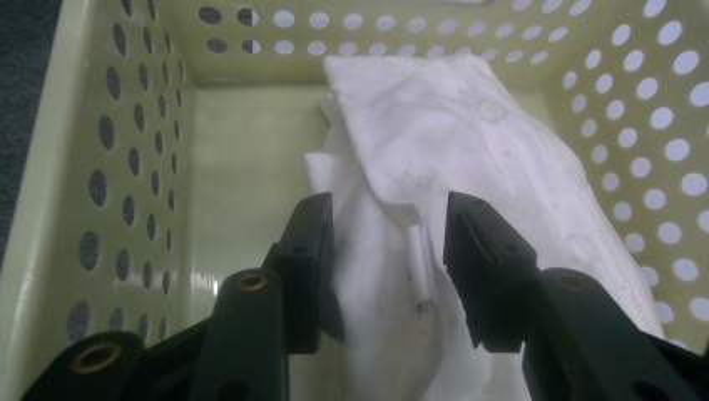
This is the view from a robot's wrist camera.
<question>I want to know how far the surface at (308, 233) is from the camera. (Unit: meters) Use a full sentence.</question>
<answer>The camera is separated from the surface at (308, 233) by 0.083 meters.</answer>
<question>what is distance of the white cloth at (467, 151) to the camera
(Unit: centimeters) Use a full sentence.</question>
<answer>The camera is separated from the white cloth at (467, 151) by 12.5 centimeters.</answer>
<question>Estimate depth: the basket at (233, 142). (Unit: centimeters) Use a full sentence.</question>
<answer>The basket at (233, 142) sits 17.1 centimeters from the camera.</answer>
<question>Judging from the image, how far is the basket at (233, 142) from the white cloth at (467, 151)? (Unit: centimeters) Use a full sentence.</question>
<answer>The vector from the basket at (233, 142) to the white cloth at (467, 151) has a length of 10.7 centimeters.</answer>
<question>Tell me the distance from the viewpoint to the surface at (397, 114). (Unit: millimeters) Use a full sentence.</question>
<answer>The camera sees the surface at (397, 114) at a depth of 123 millimeters.</answer>
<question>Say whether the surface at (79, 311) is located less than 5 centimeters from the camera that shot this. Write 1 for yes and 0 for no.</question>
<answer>0</answer>
